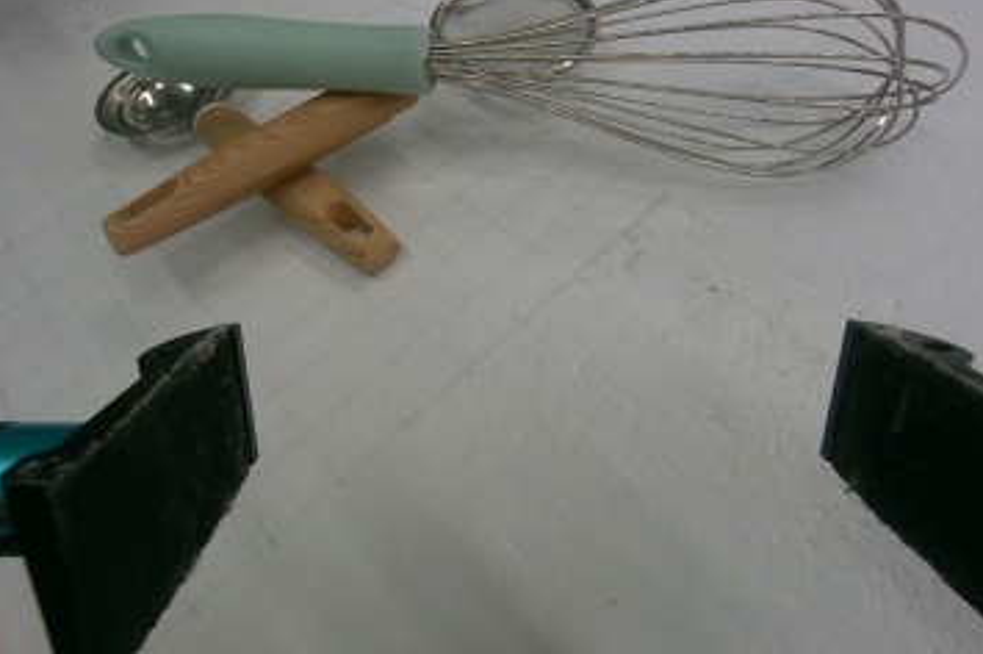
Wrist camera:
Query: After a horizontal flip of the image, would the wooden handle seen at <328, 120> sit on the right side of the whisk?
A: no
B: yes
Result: B
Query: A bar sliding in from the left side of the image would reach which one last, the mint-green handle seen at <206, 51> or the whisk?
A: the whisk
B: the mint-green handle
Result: A
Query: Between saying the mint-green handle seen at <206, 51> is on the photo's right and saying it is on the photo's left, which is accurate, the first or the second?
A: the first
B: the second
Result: B
